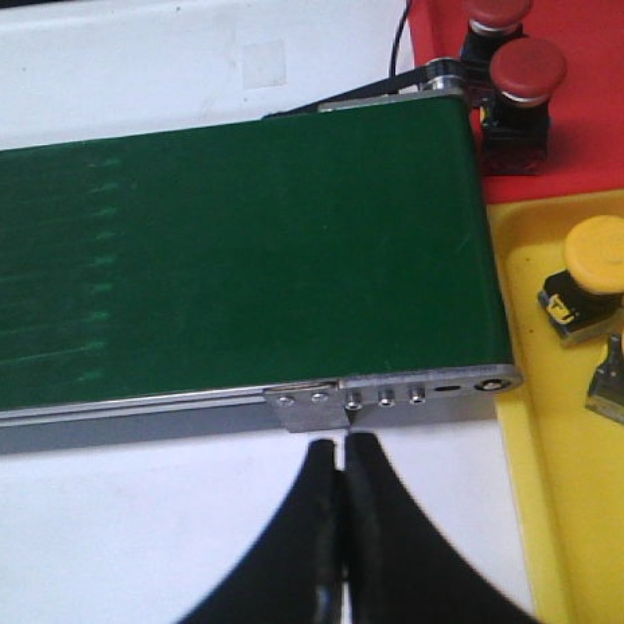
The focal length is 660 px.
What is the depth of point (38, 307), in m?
0.319
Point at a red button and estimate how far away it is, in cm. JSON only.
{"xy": [527, 67], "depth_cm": 33.4}
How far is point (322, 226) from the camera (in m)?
0.322
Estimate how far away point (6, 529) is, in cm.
34.9
